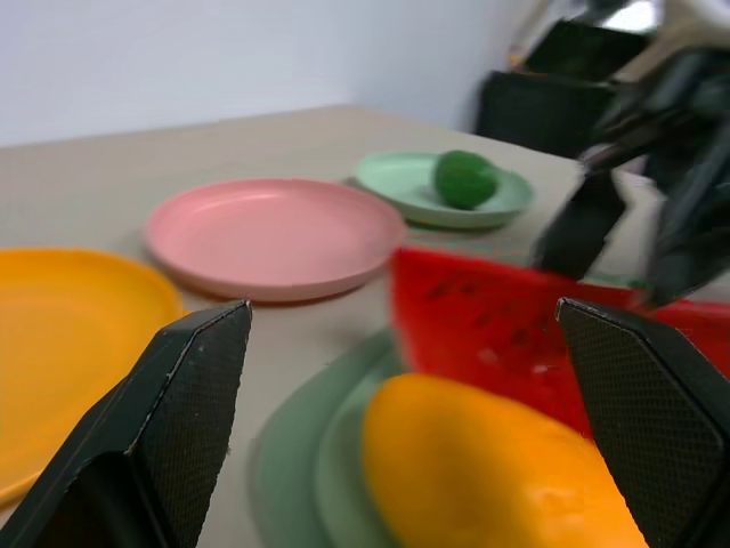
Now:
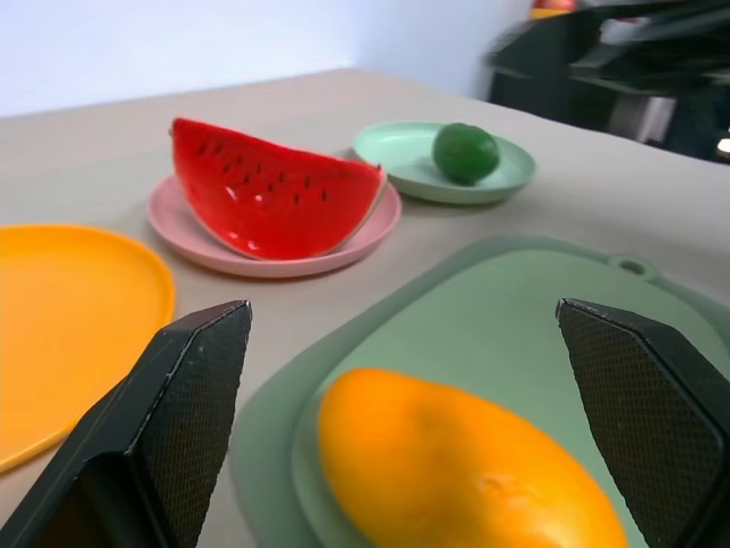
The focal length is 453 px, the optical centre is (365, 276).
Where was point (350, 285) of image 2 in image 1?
[358, 307]
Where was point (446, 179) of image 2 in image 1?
[446, 205]
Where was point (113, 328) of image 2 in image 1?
[114, 351]
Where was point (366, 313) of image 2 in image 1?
[377, 334]
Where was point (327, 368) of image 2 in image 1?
[341, 389]
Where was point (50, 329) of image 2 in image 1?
[46, 353]
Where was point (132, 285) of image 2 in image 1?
[134, 308]
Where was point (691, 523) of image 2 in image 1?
on the gripper
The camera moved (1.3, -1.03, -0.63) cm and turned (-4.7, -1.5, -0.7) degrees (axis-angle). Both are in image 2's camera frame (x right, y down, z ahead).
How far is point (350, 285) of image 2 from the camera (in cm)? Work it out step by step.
In image 1: (358, 307)
Lens distortion: small
Without the rotation = (358, 307) rotated by (4.7, 1.5, 0.7) degrees = (370, 270)
Parallax in x = 370 - 350 = 20 px
Pixels from centre = 370 - 365 = 5 px
Depth = (focal length * move right - pixels from centre * move ahead) / parallax = (453 * 1.3 - 5 * (-0.63)) / 20 = (588.9 - (-3.15)) / 20 = 592.05 / 20 = 29.6 cm
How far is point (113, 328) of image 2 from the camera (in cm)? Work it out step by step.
In image 1: (114, 351)
Lens distortion: small
Without the rotation = (114, 351) rotated by (4.7, 1.5, 0.7) degrees = (131, 310)
Parallax in x = 131 - 113 = 18 px
Pixels from centre = 131 - 365 = -234 px
Depth = (focal length * move right - pixels from centre * move ahead) / parallax = (453 * 1.3 - (-234) * (-0.63)) / 18 = (588.9 - 147.42) / 18 = 441.48 / 18 = 24.5 cm
